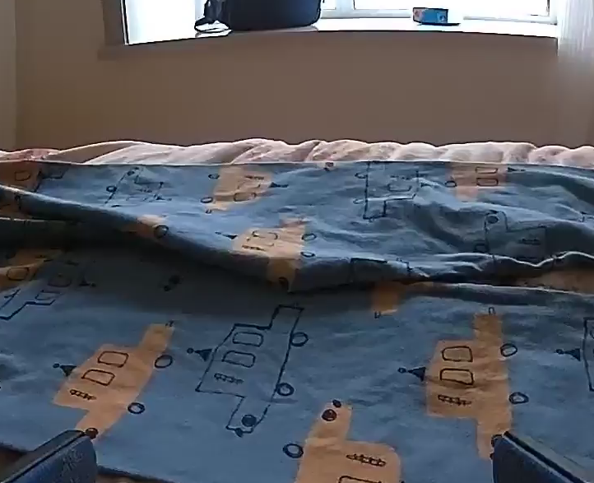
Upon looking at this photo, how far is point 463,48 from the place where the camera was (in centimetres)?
168.1

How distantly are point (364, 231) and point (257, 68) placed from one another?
1.482 m

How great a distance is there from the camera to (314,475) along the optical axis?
251 millimetres

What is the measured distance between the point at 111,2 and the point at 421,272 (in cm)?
177.7

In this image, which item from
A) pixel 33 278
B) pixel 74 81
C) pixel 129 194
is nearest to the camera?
pixel 33 278

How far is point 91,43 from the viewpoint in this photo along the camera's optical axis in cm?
187.7

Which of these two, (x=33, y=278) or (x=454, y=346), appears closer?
(x=454, y=346)

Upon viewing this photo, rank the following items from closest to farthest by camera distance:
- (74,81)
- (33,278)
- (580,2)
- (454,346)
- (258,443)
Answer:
(258,443), (454,346), (33,278), (580,2), (74,81)

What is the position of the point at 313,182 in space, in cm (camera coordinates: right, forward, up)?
(1.4, 50.6, 4.9)

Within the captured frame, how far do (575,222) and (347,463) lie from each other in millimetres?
249

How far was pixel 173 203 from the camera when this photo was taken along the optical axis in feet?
1.577

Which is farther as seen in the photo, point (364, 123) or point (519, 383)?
point (364, 123)

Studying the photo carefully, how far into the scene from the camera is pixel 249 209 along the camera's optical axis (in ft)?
1.542

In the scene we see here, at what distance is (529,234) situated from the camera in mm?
397

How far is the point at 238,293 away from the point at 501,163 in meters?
0.288

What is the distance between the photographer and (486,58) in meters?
1.681

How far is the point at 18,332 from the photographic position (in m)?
0.346

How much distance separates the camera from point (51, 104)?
196.8 centimetres

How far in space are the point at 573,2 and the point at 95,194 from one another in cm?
157.2

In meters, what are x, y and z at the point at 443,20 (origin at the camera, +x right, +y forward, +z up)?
(0.496, 1.952, 0.751)

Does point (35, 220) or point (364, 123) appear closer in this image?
point (35, 220)

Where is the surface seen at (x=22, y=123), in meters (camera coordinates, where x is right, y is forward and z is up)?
(-0.974, 2.010, 0.431)

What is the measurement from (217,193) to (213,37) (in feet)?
4.758
